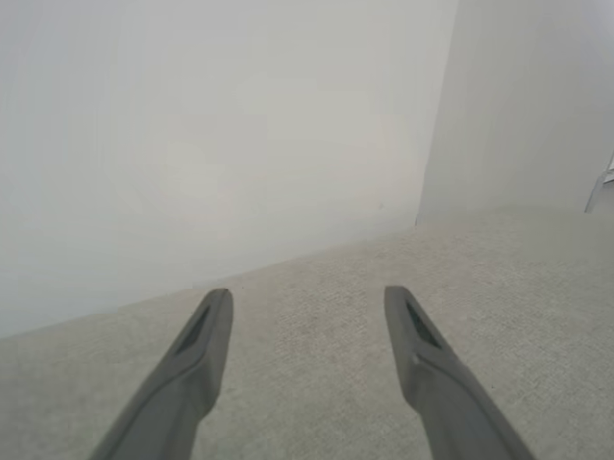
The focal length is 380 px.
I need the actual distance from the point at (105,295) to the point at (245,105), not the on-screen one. 26.3 centimetres
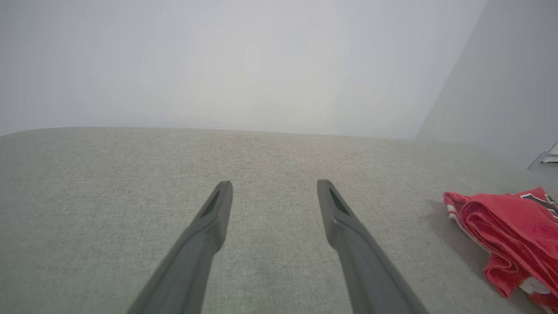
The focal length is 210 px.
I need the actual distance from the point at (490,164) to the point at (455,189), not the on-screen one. 18.9 centimetres
